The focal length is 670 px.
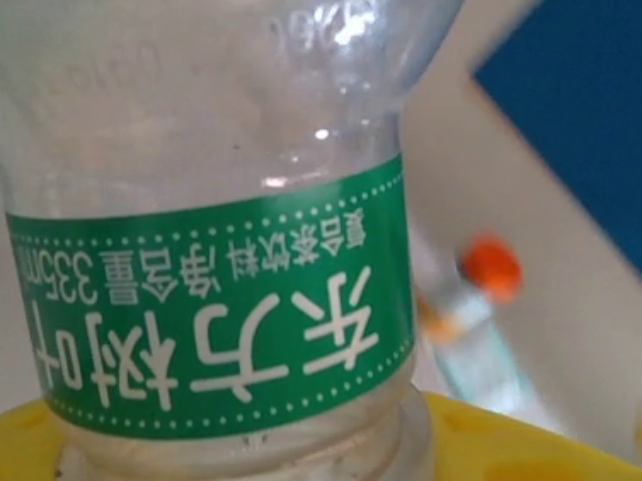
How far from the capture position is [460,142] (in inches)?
30.13

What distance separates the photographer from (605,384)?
722 millimetres

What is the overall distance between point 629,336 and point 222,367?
0.70 metres

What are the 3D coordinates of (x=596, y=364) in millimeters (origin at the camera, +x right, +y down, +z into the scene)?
(276, 123, 723)

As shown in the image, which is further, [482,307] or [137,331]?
[482,307]

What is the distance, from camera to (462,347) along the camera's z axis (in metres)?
0.67

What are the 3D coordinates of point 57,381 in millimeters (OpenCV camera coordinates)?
(-27, 15, 68)

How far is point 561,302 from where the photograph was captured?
0.73 m

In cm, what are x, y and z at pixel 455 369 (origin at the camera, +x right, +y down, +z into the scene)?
(12.2, 11.7, 64.9)

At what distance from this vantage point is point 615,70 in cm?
63.7

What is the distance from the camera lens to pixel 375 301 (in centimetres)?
7.1

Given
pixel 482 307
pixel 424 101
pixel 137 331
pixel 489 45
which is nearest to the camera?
pixel 137 331

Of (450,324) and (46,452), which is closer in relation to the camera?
(46,452)

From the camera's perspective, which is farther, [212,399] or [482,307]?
[482,307]

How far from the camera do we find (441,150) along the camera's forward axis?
0.78m

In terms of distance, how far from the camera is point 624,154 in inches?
25.65

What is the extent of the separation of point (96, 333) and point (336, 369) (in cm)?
2.4

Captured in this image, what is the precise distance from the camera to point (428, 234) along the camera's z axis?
0.80m

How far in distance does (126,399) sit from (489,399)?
0.62 m

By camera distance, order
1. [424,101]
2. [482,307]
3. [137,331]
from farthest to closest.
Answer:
[424,101]
[482,307]
[137,331]

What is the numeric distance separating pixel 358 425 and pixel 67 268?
0.03 meters
